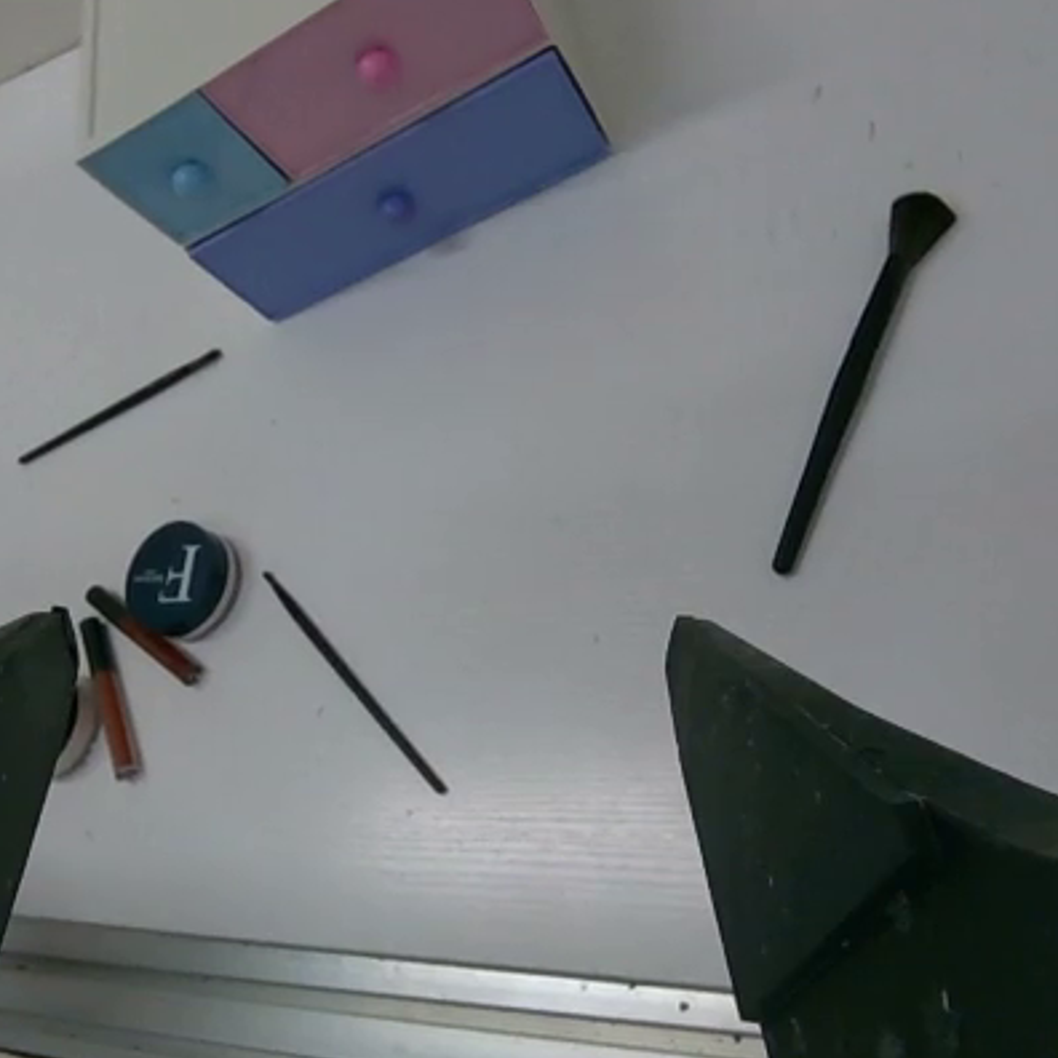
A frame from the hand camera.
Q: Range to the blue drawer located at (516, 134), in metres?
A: 0.537 m
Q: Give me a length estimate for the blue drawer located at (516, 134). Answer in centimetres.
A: 22.0 cm
